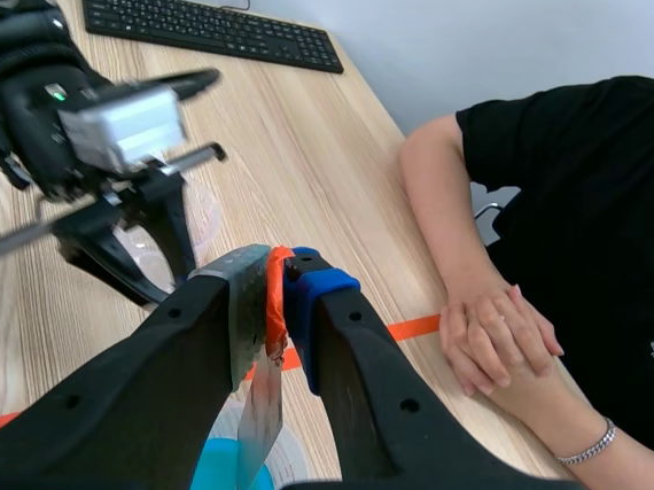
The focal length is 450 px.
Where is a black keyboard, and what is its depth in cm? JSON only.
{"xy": [129, 14], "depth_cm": 64.5}
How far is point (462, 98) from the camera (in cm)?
86.2
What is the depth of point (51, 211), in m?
0.422
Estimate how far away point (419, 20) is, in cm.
81.0
